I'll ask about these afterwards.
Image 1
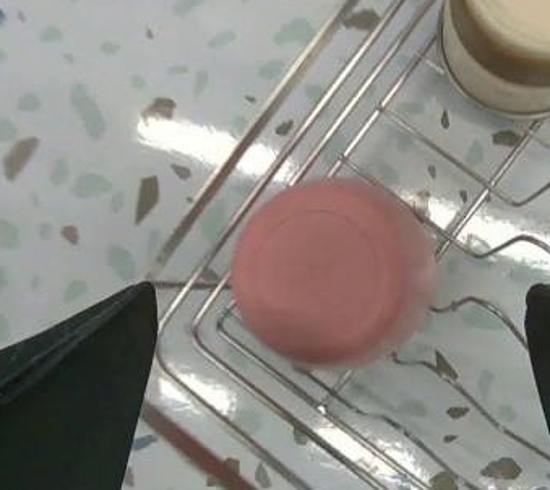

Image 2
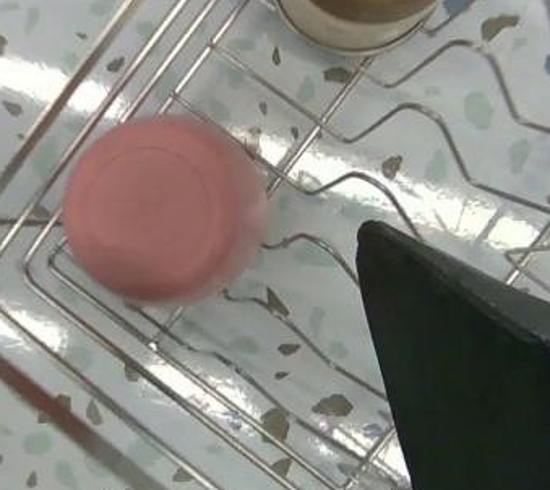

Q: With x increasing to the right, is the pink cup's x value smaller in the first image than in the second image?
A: no
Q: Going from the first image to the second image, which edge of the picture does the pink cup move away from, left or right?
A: right
